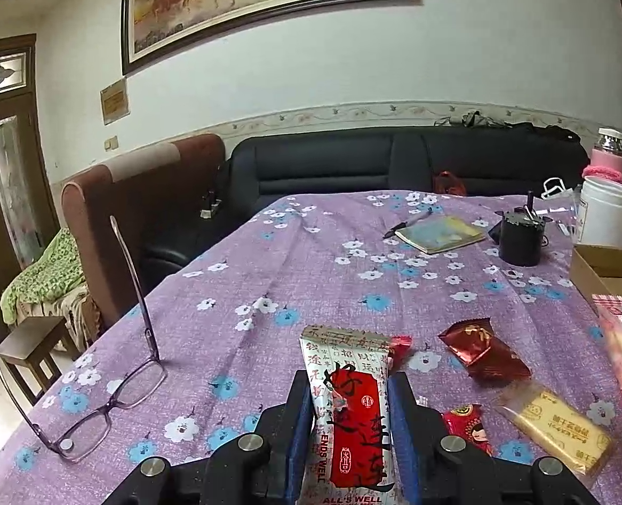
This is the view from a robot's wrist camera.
the spot at [488, 70] distance to camera: 1.27 m
the spot at [468, 34] distance to camera: 1.23 m
the spot at [261, 366] distance to camera: 0.25 m
the spot at [345, 113] distance to camera: 1.59 m
the spot at [249, 70] distance to camera: 1.62 m
the spot at [193, 56] distance to camera: 1.65 m
the spot at [261, 366] to the spot at [193, 56] straight line: 2.03 m
the spot at [448, 48] range from camera: 1.29 m
